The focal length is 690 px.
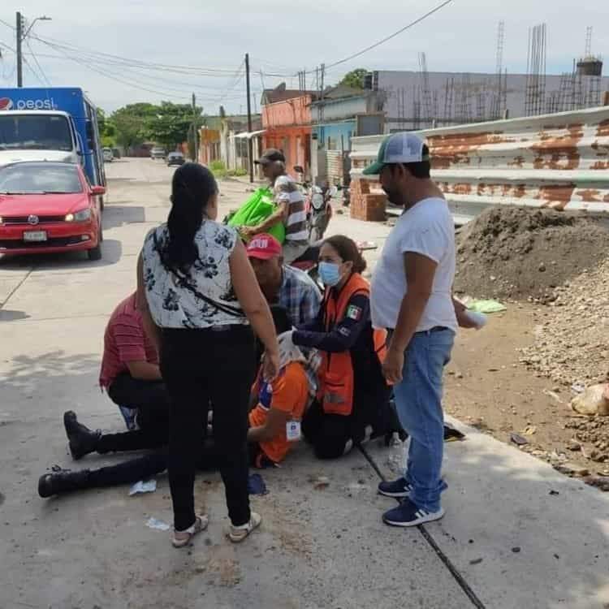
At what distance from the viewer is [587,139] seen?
8359 mm

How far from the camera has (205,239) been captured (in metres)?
2.57

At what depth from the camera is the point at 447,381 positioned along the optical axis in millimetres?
5320

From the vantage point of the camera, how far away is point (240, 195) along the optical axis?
2717 cm

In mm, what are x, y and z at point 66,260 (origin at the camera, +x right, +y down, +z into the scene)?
(-3826, -711, 11016)

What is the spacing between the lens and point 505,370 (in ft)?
17.9

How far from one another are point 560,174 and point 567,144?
1.25 feet

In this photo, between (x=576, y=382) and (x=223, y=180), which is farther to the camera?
(x=223, y=180)

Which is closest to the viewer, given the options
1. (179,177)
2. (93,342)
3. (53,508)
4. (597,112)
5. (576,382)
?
(179,177)

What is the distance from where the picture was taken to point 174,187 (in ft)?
8.46

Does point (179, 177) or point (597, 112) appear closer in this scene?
point (179, 177)

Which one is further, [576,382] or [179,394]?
[576,382]

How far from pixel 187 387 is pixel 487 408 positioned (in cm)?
271

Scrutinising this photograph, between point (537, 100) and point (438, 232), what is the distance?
3084cm

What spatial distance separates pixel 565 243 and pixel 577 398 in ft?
10.9

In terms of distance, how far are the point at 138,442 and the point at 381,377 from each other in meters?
1.41

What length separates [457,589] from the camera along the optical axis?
2672 millimetres

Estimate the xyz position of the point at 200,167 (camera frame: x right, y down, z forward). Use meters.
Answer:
(-0.40, -0.52, 2.61)

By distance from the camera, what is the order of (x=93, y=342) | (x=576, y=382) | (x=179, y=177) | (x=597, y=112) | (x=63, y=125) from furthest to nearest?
(x=63, y=125)
(x=597, y=112)
(x=93, y=342)
(x=576, y=382)
(x=179, y=177)

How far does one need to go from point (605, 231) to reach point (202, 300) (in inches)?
252

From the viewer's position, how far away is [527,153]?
31.8 ft

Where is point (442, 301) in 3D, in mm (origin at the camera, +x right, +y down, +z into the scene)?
(569, -12, 2838)

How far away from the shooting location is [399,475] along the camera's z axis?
362 centimetres
